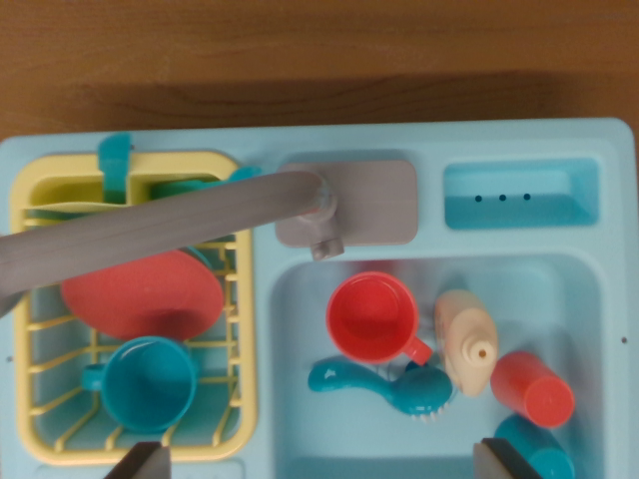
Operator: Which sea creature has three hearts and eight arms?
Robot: An octopus
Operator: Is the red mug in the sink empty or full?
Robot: The red mug looks empty.
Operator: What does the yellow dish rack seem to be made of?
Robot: It seems to be made of plastic.
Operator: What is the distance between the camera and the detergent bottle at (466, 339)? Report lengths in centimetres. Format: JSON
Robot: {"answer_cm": 34.3}
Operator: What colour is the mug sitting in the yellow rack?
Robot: Teal
